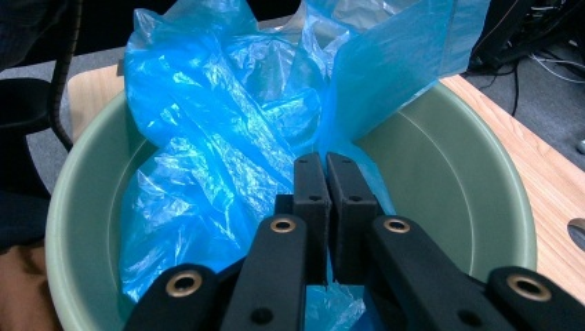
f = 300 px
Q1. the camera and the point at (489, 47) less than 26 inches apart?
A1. No.

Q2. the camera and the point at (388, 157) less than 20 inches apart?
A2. Yes.

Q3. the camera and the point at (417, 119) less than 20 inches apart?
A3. Yes.

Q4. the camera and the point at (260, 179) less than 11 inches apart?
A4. Yes.

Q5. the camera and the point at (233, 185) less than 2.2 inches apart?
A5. No.

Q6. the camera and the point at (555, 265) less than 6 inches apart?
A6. No.

